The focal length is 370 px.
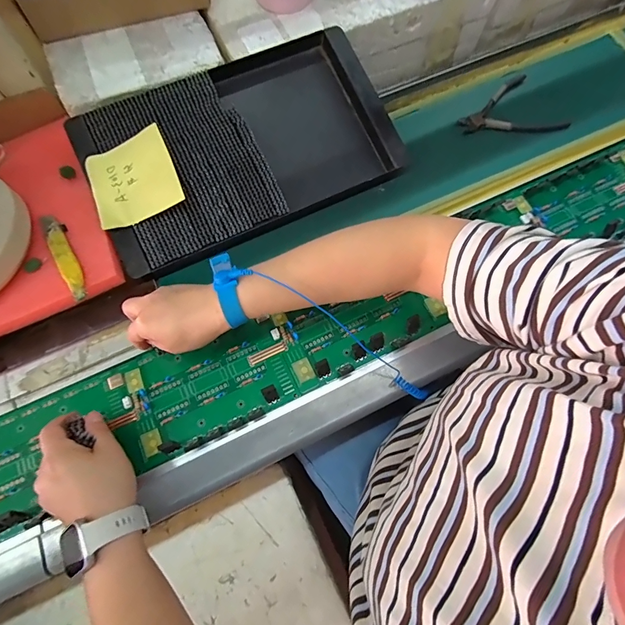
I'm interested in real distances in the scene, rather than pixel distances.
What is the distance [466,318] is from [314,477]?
1.237 feet

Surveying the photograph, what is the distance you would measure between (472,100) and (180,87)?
424 mm

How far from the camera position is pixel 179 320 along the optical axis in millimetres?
353

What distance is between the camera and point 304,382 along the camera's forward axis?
0.421 metres

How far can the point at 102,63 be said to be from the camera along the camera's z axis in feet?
1.573

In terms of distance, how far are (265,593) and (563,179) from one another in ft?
2.341

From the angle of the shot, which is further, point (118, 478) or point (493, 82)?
point (493, 82)

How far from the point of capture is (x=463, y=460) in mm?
254

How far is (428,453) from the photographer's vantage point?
0.293 m

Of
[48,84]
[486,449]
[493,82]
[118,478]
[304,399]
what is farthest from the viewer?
[493,82]

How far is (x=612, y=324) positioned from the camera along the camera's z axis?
21.0 cm

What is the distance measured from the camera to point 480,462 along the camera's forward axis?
0.244 metres

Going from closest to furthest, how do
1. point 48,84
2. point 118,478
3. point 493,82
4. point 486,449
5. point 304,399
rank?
point 486,449
point 118,478
point 304,399
point 48,84
point 493,82

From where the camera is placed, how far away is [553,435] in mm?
220

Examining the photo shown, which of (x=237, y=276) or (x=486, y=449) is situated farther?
(x=237, y=276)

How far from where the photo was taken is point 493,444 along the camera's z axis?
0.245 meters

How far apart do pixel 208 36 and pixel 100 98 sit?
0.554 feet

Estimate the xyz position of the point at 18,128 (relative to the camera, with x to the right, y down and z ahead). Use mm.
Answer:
(-373, -234, 472)

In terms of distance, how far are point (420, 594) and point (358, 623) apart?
79 millimetres

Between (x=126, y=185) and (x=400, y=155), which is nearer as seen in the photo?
(x=126, y=185)

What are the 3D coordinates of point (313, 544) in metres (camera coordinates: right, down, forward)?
(0.001, 0.349, 0.559)

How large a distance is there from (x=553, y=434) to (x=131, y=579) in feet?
1.062

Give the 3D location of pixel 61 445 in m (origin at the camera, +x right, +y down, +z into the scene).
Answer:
(-0.215, 0.114, 0.318)
